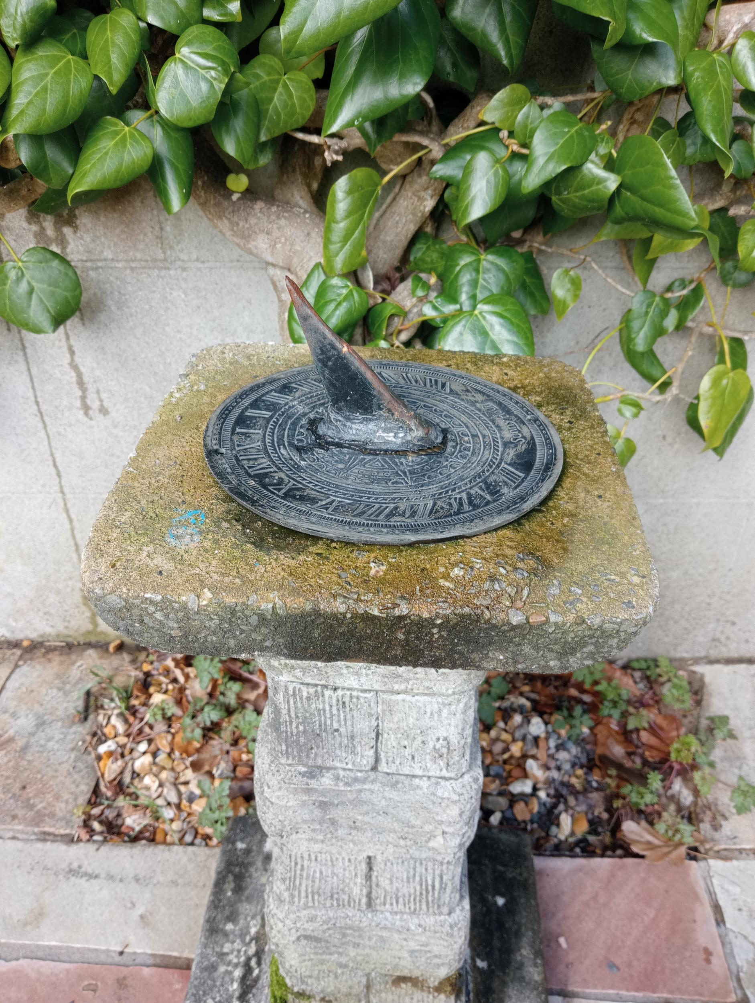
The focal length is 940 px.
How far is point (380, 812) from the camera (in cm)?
67.3
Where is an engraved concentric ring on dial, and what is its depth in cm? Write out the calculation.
Position in the image: (385, 484)
Opposite edges: (205, 453), (559, 462)
Span in pixels = sqrt((559 - 205)^2 + (462 - 453)^2) = 354 px
True span: about 22.7 cm
Depth = focal length * true span / span in pixels = 940 * 22.7 / 354 = 60.3 cm
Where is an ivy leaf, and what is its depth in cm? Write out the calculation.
Position in the image: (712, 98)
Opposite edges: (702, 49), (727, 177)
Span in pixels = sqrt((727 - 702)^2 + (177 - 49)^2) = 130 px
True span: about 10.0 cm
Depth = focal length * true span / span in pixels = 940 * 10.0 / 130 = 72.3 cm
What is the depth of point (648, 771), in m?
0.99
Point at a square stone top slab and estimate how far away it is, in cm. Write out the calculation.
Position in the image: (371, 589)
Opposite edges: (90, 537), (648, 557)
Span in pixels = sqrt((648 - 90)^2 + (557 - 537)^2) = 558 px
True span: about 32.0 cm
Depth = focal length * true span / span in pixels = 940 * 32.0 / 558 = 53.9 cm
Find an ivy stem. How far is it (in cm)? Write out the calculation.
Position in the image: (430, 151)
Opposite edges: (380, 183), (493, 123)
Span in pixels = sqrt((493 - 380)^2 + (183 - 123)^2) = 128 px
True span: about 11.1 cm
Depth = focal length * true span / span in pixels = 940 * 11.1 / 128 = 81.5 cm
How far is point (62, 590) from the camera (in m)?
1.14
